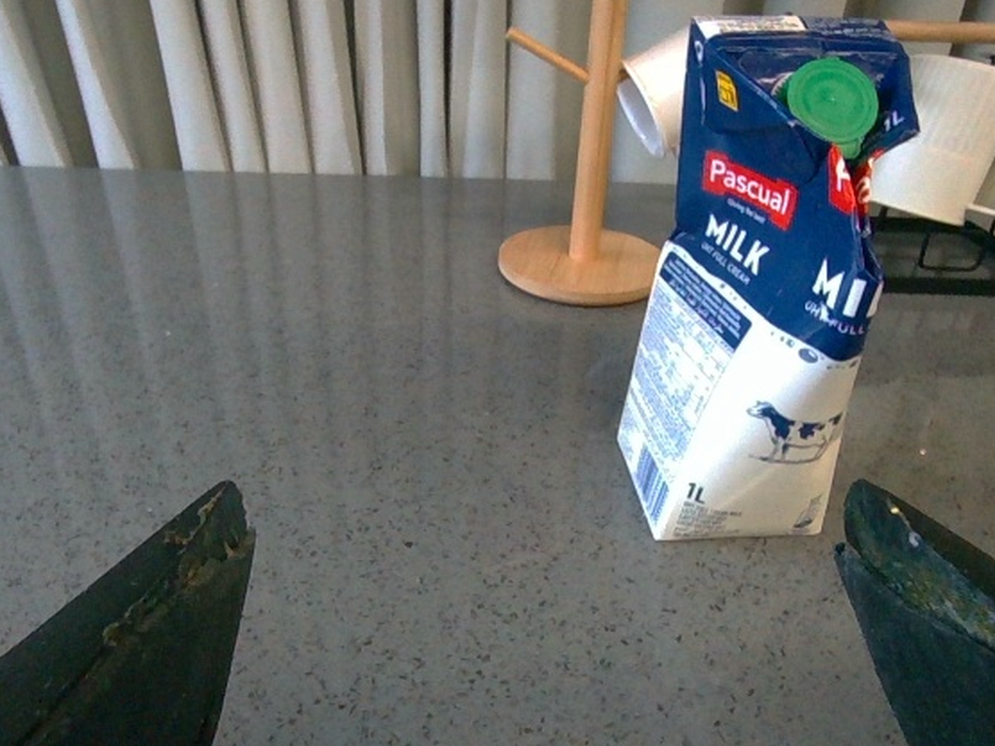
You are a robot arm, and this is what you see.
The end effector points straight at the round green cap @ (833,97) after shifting 10.9 cm to the right and 2.3 cm up.
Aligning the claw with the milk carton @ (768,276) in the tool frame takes 9.7 cm to the right and 3.6 cm down.
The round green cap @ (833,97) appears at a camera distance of 22.9 cm.
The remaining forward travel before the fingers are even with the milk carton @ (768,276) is 15.1 cm.
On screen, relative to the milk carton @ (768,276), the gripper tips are lower.
